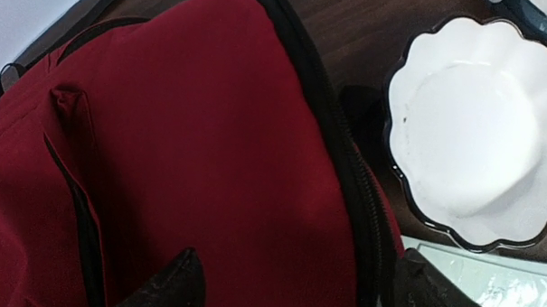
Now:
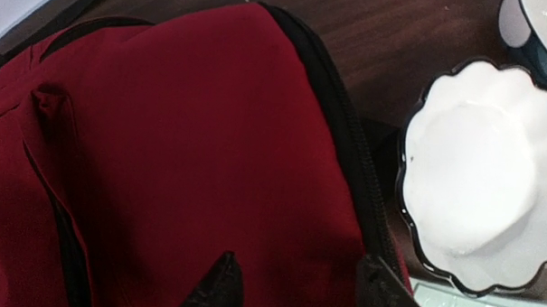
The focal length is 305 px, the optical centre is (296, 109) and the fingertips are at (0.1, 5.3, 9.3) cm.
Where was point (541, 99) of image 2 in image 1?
[531, 51]
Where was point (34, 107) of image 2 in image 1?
[53, 104]
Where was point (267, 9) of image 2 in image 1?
out of view
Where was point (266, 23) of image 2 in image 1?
[245, 0]
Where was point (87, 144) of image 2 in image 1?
[101, 132]
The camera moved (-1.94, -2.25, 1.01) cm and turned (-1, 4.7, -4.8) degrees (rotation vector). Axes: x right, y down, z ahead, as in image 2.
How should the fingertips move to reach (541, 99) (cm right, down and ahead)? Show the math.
Match in image 1: (531, 51)
Lens distortion: too large to triangulate
Depth ≈ 15.7 cm
Right of the camera ≈ 16.2 cm
Down from the camera ≈ -0.6 cm
From the fingertips = (right, down, depth) − fingertips = (16.2, -0.6, 15.7) − (0.1, 5.3, 9.3) = (16.1, -5.9, 6.4) cm
Between the fingers? no
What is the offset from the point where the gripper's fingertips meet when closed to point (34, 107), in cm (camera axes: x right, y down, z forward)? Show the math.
Match in image 1: (53, 104)
Lens distortion: too large to triangulate
Depth ≈ 16.1 cm
Right of the camera ≈ -18.5 cm
Down from the camera ≈ -0.1 cm
From the fingertips = (right, down, depth) − fingertips = (-18.5, -0.1, 16.1) − (0.1, 5.3, 9.3) = (-18.6, -5.4, 6.8) cm
Between the fingers? no
